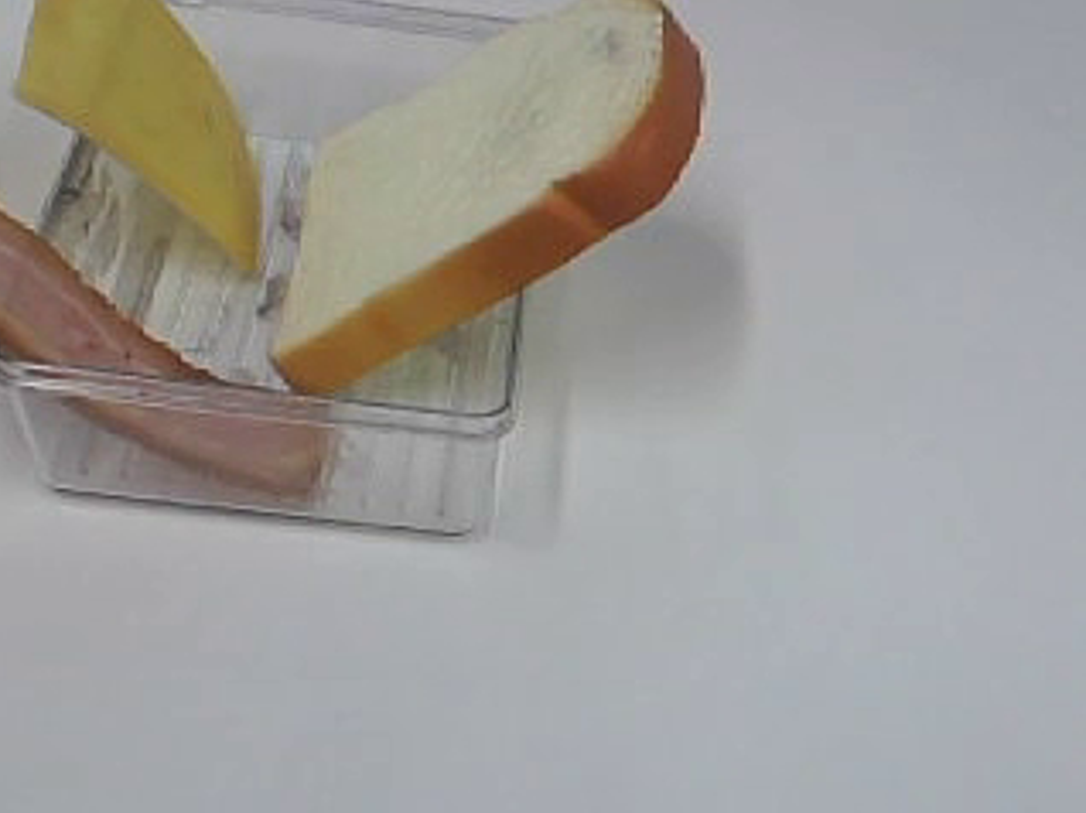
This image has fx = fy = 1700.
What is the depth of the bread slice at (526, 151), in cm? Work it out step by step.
Real size ≈ 12.9 cm
Edges: (288, 294), (695, 50)
Size in the image = √((695 - 288)² + (294 - 50)²) = 475 px
Distance = focal length · real size / size in the image = 1700 · 12.9 / 475 = 46.2 cm
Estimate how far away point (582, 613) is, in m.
0.45
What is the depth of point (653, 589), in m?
0.45
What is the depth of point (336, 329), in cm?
45.9
